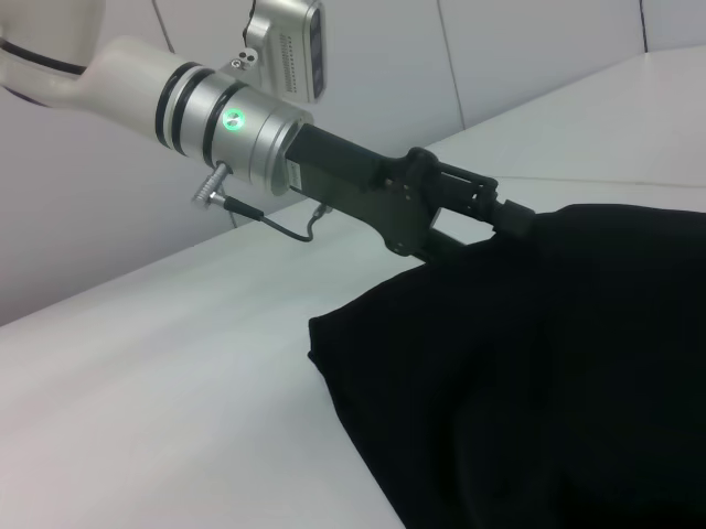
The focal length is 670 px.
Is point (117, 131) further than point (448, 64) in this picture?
No

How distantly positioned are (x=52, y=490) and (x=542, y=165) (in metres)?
0.556

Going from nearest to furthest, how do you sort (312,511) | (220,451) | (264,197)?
(312,511), (220,451), (264,197)

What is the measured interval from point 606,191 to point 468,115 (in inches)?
18.82

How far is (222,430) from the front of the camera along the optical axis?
387 mm

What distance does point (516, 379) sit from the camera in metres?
0.340

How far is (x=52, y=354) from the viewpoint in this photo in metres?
0.586

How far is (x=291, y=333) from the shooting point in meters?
0.486

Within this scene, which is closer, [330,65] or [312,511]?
[312,511]

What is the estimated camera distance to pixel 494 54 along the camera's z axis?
1036 mm

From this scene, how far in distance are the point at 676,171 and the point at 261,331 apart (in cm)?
38.1

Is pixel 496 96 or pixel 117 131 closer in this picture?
pixel 117 131

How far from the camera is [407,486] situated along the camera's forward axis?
11.63 inches

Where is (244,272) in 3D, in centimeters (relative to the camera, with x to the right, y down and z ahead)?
(-11.4, 0.7, 65.6)

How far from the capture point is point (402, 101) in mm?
965

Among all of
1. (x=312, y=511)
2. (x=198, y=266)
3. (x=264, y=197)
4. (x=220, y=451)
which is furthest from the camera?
(x=264, y=197)

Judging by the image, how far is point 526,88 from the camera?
1086 mm

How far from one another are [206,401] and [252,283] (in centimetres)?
20.4

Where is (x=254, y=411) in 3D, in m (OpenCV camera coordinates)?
(-0.063, 0.086, 0.396)

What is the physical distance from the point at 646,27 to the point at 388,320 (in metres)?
1.008

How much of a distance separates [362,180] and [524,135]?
561 mm

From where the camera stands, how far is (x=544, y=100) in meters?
1.073

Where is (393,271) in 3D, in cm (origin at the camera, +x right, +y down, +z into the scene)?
(2.7, 0.5, 54.6)
